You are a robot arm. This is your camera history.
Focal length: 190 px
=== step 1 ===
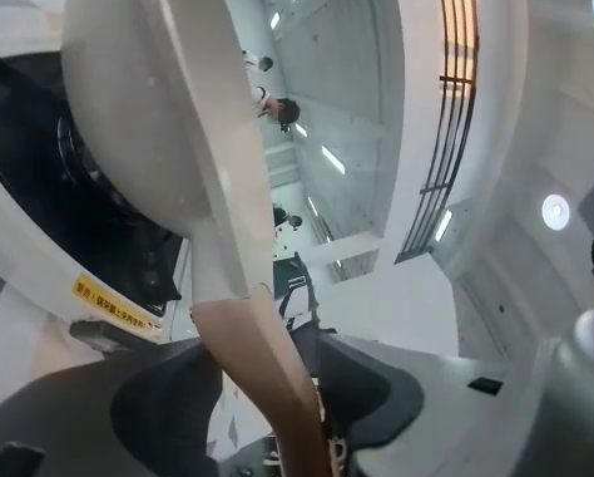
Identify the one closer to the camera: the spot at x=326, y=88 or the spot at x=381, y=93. spot at x=381, y=93
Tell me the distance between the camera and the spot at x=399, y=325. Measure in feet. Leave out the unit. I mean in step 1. 9.6
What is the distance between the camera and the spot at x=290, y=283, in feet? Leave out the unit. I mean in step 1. 6.8
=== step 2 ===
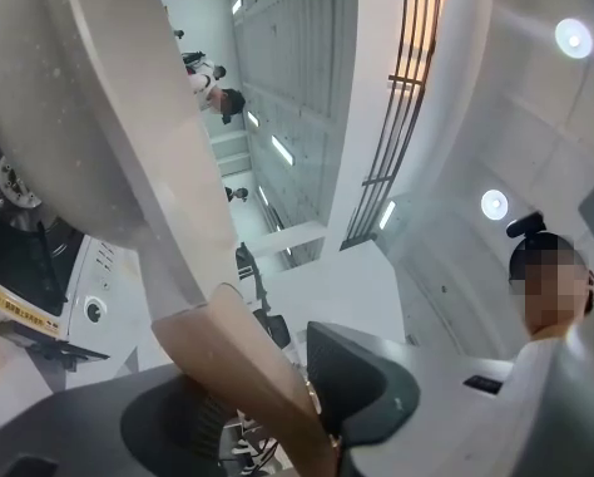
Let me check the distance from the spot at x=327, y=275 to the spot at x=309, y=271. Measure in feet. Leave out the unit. 1.2
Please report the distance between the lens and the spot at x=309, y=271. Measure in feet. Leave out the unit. 12.1
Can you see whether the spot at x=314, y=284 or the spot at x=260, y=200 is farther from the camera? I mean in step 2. spot at x=260, y=200
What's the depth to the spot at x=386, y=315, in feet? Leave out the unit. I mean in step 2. 10.8
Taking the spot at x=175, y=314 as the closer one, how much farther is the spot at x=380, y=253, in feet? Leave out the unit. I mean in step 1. 10.0
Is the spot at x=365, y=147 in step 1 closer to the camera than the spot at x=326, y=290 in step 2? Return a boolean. True
